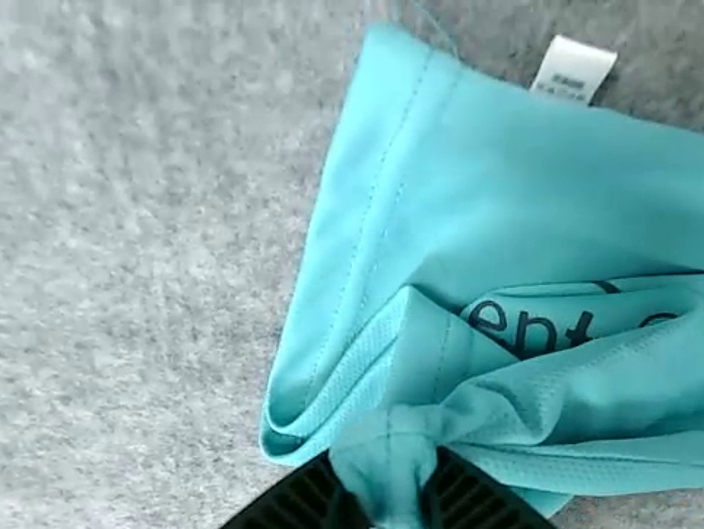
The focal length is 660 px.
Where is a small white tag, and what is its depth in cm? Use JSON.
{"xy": [574, 69], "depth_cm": 13.3}
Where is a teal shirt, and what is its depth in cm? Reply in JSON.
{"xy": [590, 300], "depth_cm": 17.0}
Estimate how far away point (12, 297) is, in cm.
17.7
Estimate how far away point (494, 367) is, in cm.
17.3
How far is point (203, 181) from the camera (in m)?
0.157
